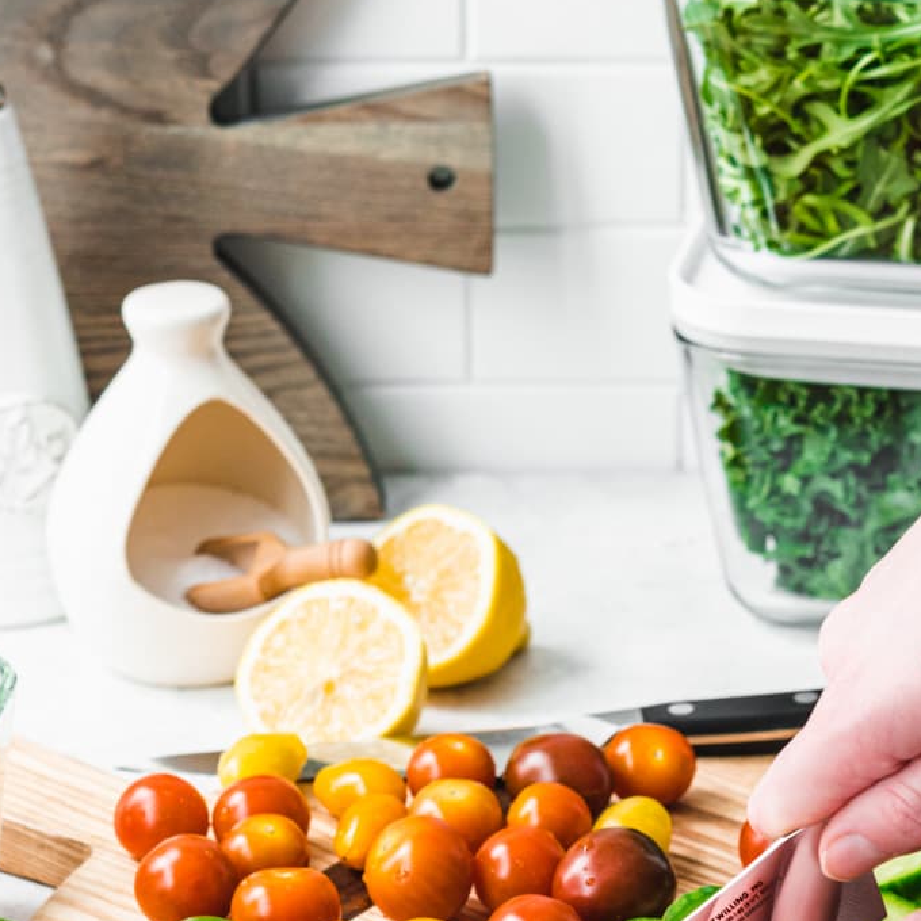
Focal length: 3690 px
Query: Could you estimate how far the surface at [573, 316] is from the camera? (in metres) Roughly is fine. Reply in plain English.
Result: From the lens, the surface at [573, 316] is about 1.5m away.
Query: Estimate the camera's range to the white container lid @ [875, 331]. (in metres) Roughly is fine. Reply in plain English.
Result: The white container lid @ [875, 331] sits 1.3m from the camera.
Query: Checking: how far is the surface at [347, 317] from the white container lid @ [875, 331]? (in metres) Roughly is fine. Reply in plain English.
Result: A string stretched from the surface at [347, 317] to the white container lid @ [875, 331] would measure 0.3m.
Query: Estimate the camera's range to the chef knife @ [684, 715]. (in metres) Roughly is fine. Reply in plain English.
Result: From where the picture was taken, the chef knife @ [684, 715] is about 1.3m away.
Query: For this image, determine the depth of the cut lemon @ [333, 667]. (in metres) Roughly is fine. Reply in plain English.
Result: The z-distance from the camera to the cut lemon @ [333, 667] is 1.3m.
Query: Based on this photo, what's the distance between the cut lemon @ [333, 667] and the surface at [515, 80]? (in metres) Roughly is fine. Reply in plain English.
Result: The cut lemon @ [333, 667] and the surface at [515, 80] are 0.3m apart.
